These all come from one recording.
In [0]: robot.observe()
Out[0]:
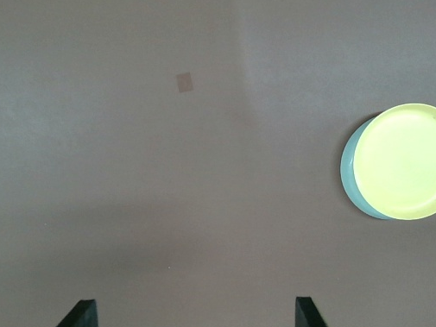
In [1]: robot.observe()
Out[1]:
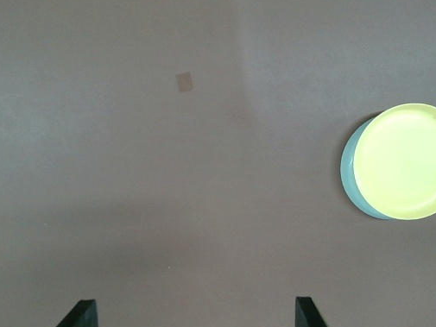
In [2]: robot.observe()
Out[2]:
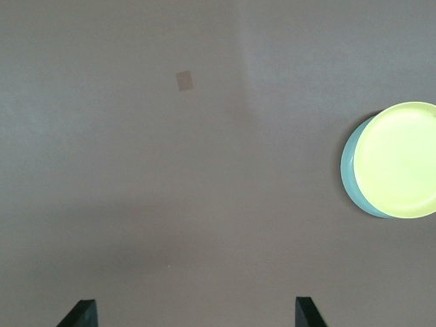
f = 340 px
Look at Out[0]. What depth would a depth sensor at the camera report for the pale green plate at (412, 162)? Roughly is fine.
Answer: The depth is 538 mm.
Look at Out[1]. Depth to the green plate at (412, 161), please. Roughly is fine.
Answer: That's 537 mm.
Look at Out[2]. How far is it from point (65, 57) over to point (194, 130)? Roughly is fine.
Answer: I'd say 242 mm.
